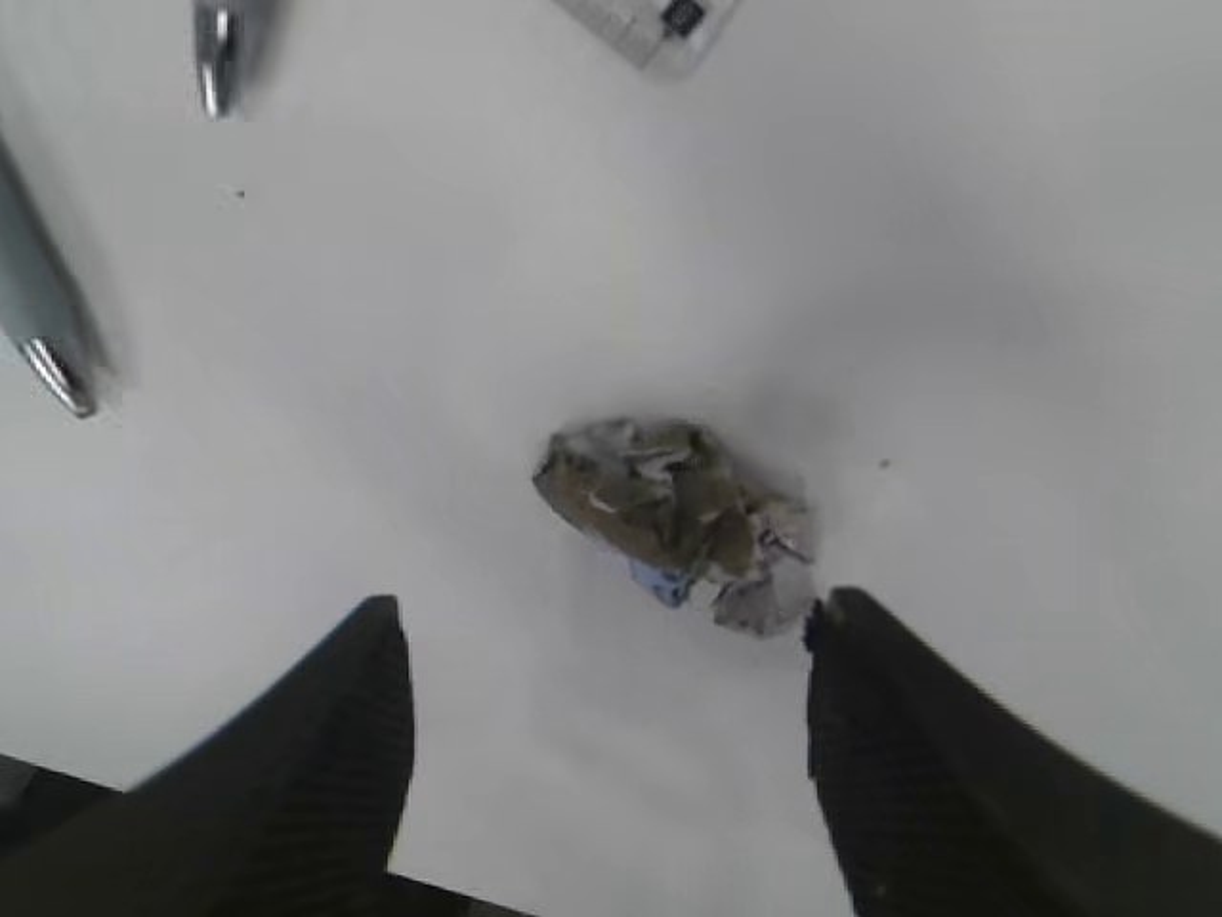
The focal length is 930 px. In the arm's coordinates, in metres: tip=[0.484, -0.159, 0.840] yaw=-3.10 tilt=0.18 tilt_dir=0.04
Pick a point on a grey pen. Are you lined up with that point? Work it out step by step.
Grey pen: at (41, 310)
Going straight down, the gripper lands at: (646, 465)
Error right in the picture ≈ -0.110 m
Error up in the picture ≈ 0.020 m
Picture right, in the arm's axes = (cos(yaw), sin(yaw)) = (cos(-3.10), sin(-3.10)) = (-0.999, -0.042)
Picture up, in the arm's axes = (-sin(yaw), cos(yaw)) = (0.042, -0.999)
Move = error right · picture right + error up · picture up = -0.110 · (-0.999, -0.042) + 0.020 · (0.042, -0.999) = (0.111, -0.015) m
Goal = tip + move = (0.484, -0.159) + (0.111, -0.015) = (0.595, -0.174) m
Length of the move = √(0.111² + (-0.015)²) = 0.112 m
Lined up (within 0.02 m)? 0.112 ≥ 0.02, so no
